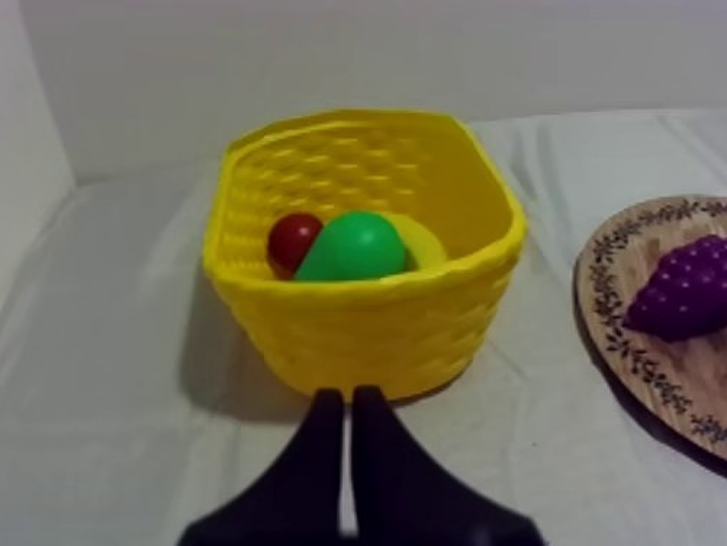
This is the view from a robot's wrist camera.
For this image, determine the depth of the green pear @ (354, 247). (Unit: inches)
about 14.4 inches
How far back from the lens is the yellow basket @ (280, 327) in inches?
about 11.9 inches
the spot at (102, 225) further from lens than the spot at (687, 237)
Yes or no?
yes
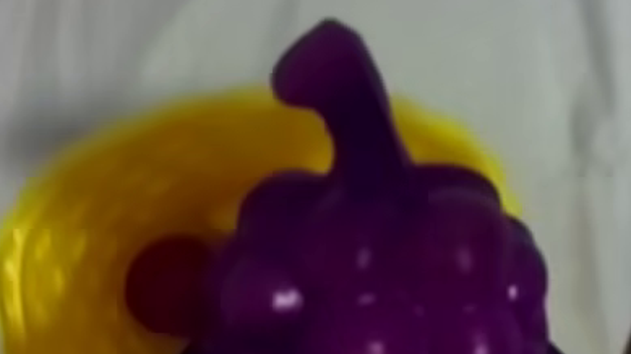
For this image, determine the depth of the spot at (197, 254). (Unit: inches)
about 11.3 inches
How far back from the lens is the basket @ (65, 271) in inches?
about 10.1 inches
